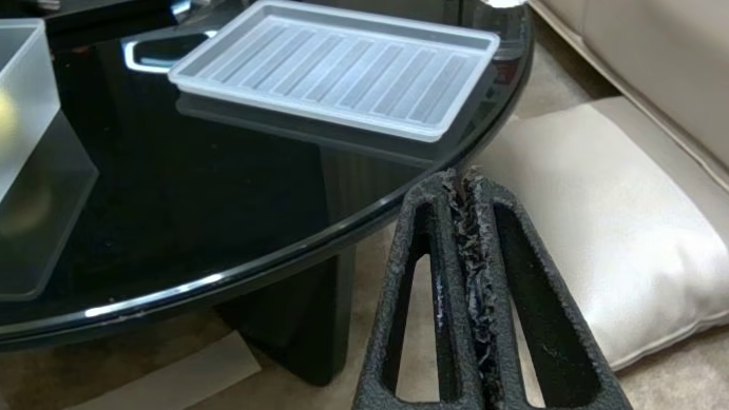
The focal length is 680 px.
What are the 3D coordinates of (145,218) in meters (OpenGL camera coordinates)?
(-0.156, -0.009, -0.500)

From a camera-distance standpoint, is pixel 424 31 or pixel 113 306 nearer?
pixel 113 306

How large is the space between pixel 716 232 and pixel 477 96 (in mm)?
453

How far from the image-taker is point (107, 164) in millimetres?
553

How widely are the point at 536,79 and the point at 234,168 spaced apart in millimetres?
952

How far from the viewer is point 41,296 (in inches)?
17.51

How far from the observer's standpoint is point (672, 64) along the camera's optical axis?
3.209 ft

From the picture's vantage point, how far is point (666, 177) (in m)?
0.939

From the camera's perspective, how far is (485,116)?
580 millimetres

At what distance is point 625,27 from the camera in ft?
3.516

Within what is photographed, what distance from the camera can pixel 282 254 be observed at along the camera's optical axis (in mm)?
468

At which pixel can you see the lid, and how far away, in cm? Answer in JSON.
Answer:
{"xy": [338, 67], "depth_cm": 64.9}

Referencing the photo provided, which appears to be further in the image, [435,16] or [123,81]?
[435,16]

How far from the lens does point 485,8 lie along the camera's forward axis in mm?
743

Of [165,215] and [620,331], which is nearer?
[165,215]

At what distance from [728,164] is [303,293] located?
1.975 feet

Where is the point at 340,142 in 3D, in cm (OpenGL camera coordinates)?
(-1.8, 5.2, -56.4)

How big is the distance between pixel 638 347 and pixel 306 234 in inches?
20.82
